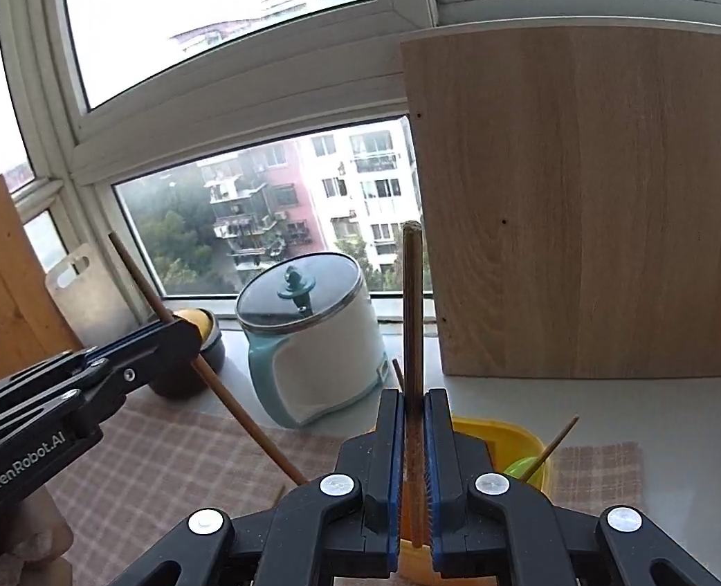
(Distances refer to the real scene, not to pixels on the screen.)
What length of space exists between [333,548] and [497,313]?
44.3 centimetres

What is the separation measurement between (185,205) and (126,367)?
0.660 meters

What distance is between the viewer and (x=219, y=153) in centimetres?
62.8

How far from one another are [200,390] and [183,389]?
2.9 cm

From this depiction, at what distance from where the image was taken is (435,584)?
303 millimetres

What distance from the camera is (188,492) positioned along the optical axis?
0.470 m

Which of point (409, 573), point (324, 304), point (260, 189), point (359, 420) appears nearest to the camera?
point (409, 573)

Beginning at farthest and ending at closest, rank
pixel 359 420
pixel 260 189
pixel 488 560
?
1. pixel 260 189
2. pixel 359 420
3. pixel 488 560

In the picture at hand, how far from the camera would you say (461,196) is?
0.436 metres

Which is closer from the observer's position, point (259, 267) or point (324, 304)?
point (324, 304)

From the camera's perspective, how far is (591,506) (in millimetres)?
331

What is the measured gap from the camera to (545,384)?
485mm

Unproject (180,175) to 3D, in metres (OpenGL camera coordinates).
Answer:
(-0.327, 0.207, -0.697)

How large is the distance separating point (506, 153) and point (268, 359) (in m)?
0.330

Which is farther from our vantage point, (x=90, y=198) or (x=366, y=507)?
(x=90, y=198)

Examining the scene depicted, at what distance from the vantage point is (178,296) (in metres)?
0.884

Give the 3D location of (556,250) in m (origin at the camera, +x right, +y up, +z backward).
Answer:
(0.208, 0.045, -0.419)

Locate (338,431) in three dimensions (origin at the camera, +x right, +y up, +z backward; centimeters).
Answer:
(-3.0, -17.1, -50.9)

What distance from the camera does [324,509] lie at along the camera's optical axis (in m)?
0.072

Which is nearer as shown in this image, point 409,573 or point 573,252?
point 409,573

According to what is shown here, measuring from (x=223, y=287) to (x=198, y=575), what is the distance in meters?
0.807

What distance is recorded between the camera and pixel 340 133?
562 mm

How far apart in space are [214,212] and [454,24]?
0.505m
